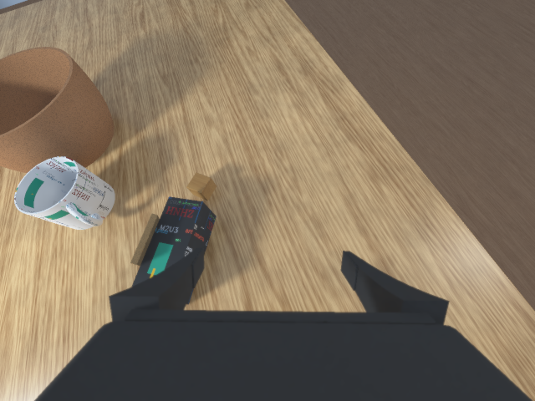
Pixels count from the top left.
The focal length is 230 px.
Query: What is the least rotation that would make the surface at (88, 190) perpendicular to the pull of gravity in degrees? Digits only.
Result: 89
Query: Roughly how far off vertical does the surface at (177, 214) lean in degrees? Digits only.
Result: 90
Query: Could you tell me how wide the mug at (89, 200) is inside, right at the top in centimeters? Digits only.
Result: 8
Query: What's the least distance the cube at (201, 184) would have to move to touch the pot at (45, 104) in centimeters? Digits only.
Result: 18
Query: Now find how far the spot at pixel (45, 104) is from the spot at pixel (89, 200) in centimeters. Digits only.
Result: 27
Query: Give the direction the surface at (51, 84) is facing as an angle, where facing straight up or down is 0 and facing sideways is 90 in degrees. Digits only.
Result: 81
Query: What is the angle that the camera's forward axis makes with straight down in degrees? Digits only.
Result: 26
